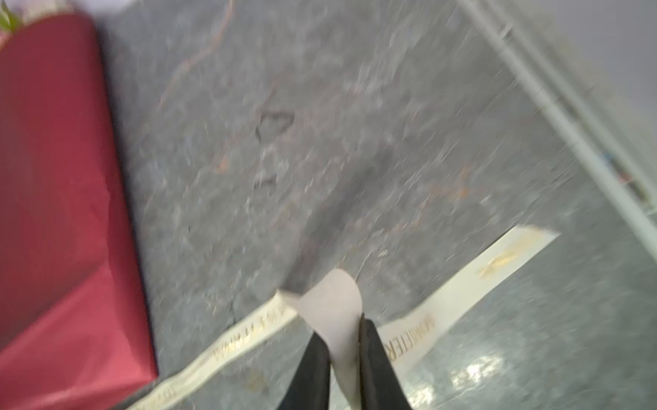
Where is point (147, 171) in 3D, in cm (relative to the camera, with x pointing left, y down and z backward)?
(22.5, -4.0, -32.8)

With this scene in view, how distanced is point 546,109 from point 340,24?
0.225m

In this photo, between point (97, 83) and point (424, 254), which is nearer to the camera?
point (424, 254)

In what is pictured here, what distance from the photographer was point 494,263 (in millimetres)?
208

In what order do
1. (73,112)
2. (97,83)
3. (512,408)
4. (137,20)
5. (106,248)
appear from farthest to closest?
(137,20) → (97,83) → (73,112) → (106,248) → (512,408)

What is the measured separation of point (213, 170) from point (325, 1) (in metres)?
0.229

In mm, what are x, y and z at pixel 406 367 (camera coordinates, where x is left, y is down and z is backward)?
(-67, 130, -218)

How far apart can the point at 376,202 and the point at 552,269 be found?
0.151 meters

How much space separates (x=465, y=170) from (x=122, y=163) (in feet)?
1.347

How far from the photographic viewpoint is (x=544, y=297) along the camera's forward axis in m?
0.195

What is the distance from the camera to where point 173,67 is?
34.1 centimetres

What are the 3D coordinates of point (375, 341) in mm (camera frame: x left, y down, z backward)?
(-15, 40, -80)

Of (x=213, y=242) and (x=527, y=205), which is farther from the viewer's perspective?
(x=213, y=242)

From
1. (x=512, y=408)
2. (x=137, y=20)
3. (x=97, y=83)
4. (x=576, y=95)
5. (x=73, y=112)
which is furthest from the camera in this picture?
(x=137, y=20)

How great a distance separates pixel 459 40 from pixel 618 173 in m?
0.181

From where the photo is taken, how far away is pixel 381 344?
79mm

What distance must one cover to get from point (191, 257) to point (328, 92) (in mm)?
229

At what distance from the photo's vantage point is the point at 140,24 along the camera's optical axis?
37.2cm

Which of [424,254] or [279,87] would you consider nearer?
[424,254]

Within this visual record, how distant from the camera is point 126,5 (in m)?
0.387

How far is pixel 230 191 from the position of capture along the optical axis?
290 millimetres

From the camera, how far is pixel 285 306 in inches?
10.06

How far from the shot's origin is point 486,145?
0.220 metres
